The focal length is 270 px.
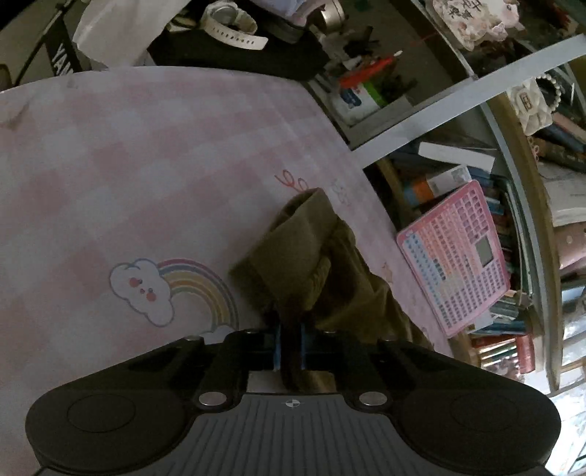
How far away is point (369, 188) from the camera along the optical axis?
47.4 centimetres

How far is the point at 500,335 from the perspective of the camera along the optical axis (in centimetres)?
59.8

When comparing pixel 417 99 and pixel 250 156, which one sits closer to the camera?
pixel 250 156

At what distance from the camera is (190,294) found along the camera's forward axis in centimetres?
15.1

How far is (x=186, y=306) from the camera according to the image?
0.15 m

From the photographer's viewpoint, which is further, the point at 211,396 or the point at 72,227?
the point at 72,227

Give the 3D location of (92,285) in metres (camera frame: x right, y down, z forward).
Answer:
(-0.099, 0.016, 0.108)

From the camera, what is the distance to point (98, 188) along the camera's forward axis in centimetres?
12.4

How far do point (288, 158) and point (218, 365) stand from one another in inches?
10.25

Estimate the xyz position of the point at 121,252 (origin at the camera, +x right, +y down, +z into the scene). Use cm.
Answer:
(-9.2, 0.0, 12.6)

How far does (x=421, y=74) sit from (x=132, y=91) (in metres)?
0.65

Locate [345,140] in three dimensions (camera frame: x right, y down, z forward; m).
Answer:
(0.105, -0.227, 0.515)

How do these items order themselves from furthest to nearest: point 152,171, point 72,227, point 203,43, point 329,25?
point 329,25
point 203,43
point 152,171
point 72,227

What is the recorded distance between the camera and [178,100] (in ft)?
0.64

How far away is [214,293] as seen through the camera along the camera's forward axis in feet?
0.54

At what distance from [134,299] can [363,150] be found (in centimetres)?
46.0

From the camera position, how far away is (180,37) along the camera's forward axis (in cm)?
21.0

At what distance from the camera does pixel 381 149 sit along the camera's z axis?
45.8 centimetres

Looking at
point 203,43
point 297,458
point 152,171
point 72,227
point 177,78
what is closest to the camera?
point 297,458

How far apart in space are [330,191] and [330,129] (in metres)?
0.17

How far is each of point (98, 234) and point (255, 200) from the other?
5.23 inches

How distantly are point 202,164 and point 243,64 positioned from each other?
18.8 centimetres

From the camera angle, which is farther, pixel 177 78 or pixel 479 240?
pixel 479 240
